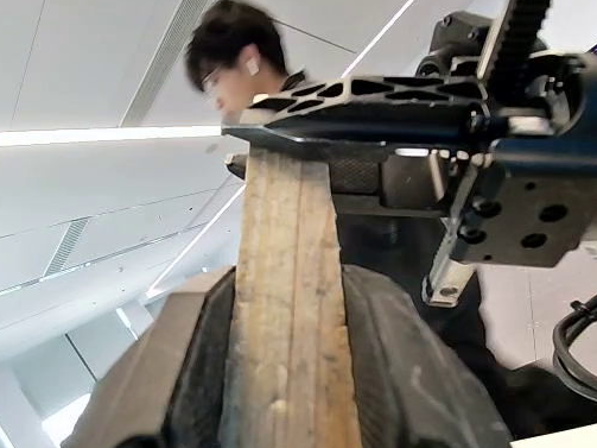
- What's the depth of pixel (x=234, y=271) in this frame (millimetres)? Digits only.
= 102
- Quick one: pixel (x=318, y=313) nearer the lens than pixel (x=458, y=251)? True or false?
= true
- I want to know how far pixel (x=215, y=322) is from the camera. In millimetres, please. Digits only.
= 80
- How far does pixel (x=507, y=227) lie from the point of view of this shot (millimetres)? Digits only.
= 131
